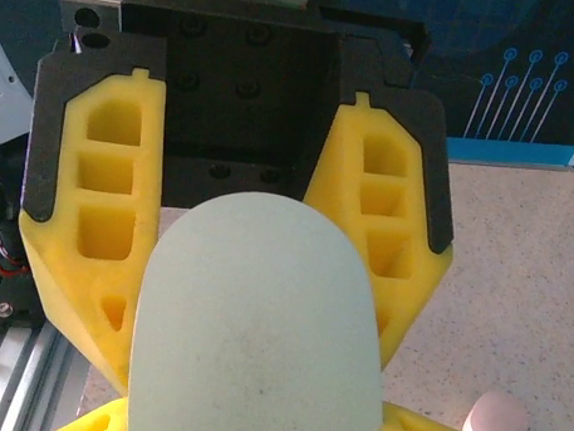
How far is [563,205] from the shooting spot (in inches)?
26.99

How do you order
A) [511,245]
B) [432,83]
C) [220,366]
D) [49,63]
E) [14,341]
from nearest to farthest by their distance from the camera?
[220,366], [49,63], [14,341], [511,245], [432,83]

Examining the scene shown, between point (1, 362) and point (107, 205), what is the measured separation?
402 mm

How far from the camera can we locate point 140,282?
88mm

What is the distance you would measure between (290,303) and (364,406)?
0.064 ft

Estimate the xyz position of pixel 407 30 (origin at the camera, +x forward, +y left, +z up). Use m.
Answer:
(0.139, -0.032, 0.050)

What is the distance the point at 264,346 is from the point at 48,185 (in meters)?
0.051

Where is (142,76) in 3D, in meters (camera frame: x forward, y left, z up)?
(0.105, 0.031, 0.030)

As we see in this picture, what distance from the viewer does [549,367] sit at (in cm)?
47.6

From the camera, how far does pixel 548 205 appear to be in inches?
26.85

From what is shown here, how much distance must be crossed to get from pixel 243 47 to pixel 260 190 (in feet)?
0.145

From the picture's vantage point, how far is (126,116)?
104 mm

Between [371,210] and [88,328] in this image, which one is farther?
[371,210]

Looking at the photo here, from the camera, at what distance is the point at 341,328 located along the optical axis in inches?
3.13

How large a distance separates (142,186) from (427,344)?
17.23 inches

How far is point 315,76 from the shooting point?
5.11 inches

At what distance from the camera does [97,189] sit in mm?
100

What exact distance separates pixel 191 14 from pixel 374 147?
0.170ft

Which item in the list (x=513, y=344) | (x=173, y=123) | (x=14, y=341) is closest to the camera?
(x=173, y=123)

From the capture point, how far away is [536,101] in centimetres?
78.5

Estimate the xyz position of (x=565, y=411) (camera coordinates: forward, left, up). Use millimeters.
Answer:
(441, -247, -175)

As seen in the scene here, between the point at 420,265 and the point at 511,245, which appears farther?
the point at 511,245

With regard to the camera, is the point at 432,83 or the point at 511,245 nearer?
the point at 511,245
